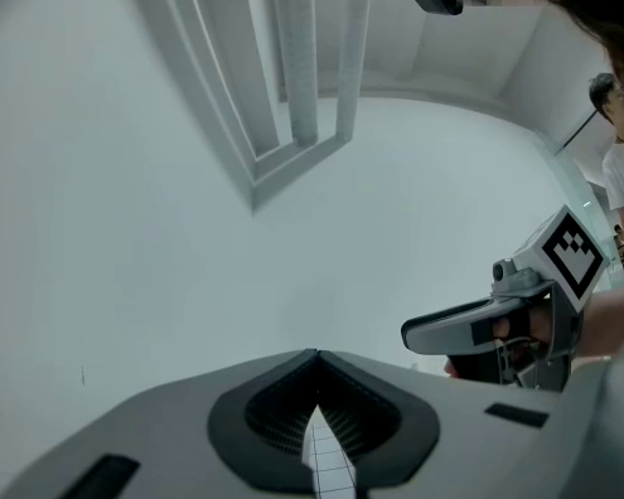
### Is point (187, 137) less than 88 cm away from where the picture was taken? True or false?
True

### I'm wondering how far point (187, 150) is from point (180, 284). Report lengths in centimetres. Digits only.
31.5

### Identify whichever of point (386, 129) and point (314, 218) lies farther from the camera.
point (386, 129)

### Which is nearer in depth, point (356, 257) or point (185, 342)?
point (185, 342)

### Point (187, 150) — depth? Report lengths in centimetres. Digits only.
38.7

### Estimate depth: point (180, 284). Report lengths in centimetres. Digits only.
33.6

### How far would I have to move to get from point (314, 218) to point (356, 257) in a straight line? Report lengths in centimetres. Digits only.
24.2

